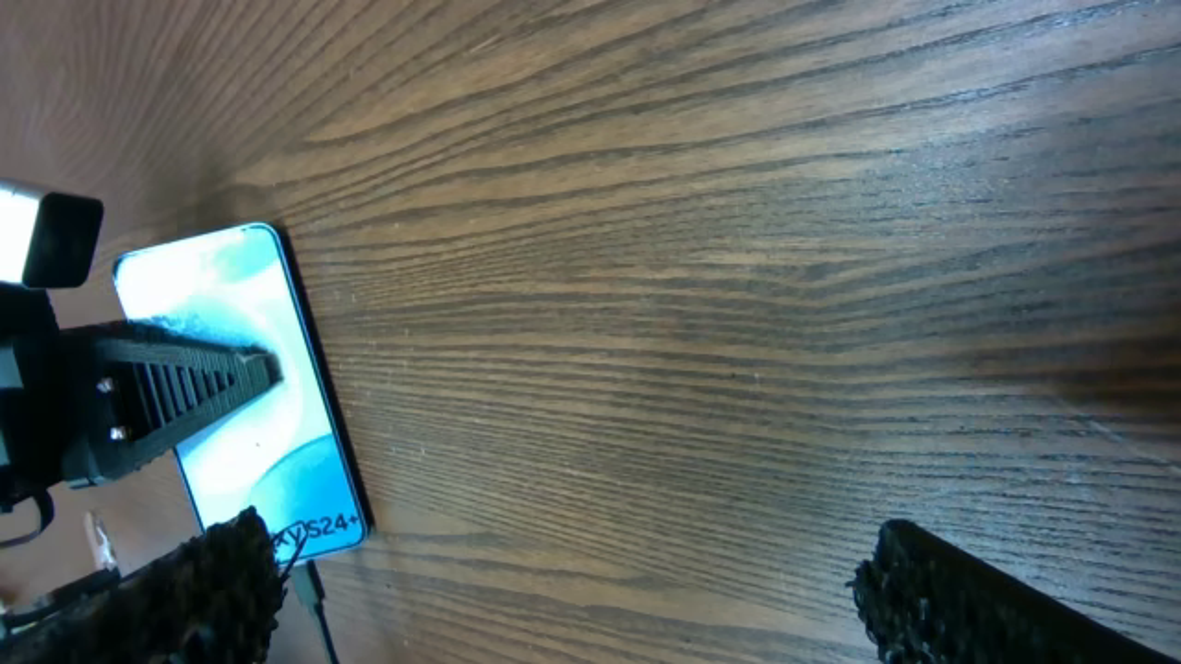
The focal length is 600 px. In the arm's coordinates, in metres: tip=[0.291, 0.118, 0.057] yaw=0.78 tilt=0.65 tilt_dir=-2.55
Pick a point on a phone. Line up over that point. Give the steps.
Phone: at (207, 286)
Where the gripper would land: (751, 404)
Offset right in the image ≈ -0.255 m
Offset up in the image ≈ -0.005 m, ignoring height (the point only appears above the landing spot because of the viewpoint)
Image right, in the arm's axes = (cos(yaw), sin(yaw)) = (cos(0.78), sin(0.78)) = (0.711, 0.703)
Image up, in the arm's axes = (-sin(yaw), cos(yaw)) = (-0.703, 0.711)
Move = offset right × image right + offset up × image up = -0.255 × (0.711, 0.703) + (-0.005) × (-0.703, 0.711) = (-0.178, -0.183) m
New position = tip + move = (0.291, 0.118) + (-0.178, -0.183) = (0.113, -0.065) m
Length of the move = √((-0.178)² + (-0.183)²) = 0.255 m
Lined up to begin with (within 0.02 m)? 0.255 ≥ 0.02, so no
